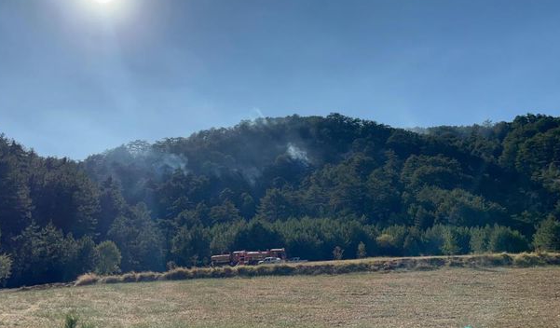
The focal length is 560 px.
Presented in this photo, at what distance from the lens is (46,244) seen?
60.9m

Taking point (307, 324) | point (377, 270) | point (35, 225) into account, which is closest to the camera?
point (307, 324)

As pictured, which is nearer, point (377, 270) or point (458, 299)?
point (458, 299)

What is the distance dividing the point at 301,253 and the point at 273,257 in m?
16.9

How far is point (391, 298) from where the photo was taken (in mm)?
28014

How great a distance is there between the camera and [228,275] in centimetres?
4706

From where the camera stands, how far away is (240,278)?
45.5 meters

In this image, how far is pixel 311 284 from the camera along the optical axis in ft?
122

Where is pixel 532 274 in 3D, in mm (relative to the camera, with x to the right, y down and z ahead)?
(16667, 7288, 37086)

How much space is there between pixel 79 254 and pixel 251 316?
139 ft

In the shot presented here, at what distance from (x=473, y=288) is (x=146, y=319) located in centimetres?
1787

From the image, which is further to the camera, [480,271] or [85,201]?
[85,201]

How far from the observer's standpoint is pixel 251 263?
60557 millimetres

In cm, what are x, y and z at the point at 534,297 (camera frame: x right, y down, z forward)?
(1188, 625, 2625)

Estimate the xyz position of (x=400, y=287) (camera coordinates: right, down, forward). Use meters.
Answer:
(7.13, 7.32, 33.39)

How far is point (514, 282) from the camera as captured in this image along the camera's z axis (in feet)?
108

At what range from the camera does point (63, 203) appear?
73961 millimetres

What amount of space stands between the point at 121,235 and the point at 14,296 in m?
43.2

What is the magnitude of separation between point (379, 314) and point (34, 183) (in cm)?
6157

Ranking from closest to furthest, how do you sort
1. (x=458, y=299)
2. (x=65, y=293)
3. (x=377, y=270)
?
(x=458, y=299), (x=65, y=293), (x=377, y=270)

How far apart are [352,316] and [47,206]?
6090 cm

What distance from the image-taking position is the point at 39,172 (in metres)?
74.6
